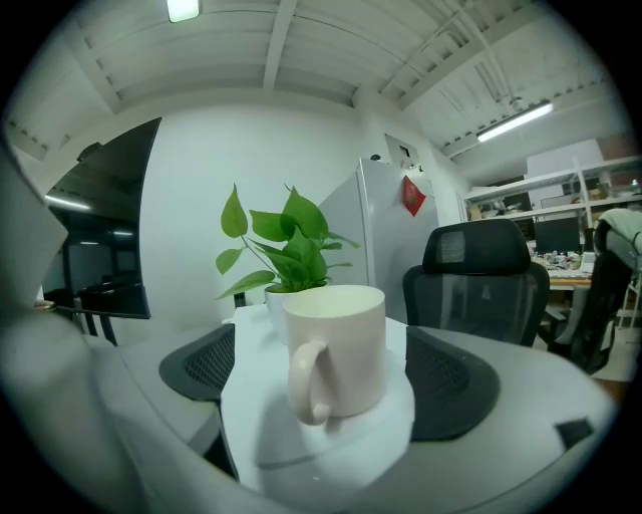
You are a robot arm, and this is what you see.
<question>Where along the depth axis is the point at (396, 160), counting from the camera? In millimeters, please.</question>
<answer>Looks like 1079 mm.</answer>
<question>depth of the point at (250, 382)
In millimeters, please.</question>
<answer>I'd say 125 mm.</answer>
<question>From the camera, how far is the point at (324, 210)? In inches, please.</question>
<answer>37.2 in, roughly.</answer>
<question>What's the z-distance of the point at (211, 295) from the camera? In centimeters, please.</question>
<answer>Roughly 80.7 cm from the viewpoint.</answer>
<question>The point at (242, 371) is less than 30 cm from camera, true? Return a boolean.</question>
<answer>True</answer>
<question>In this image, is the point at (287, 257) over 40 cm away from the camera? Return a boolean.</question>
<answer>False</answer>
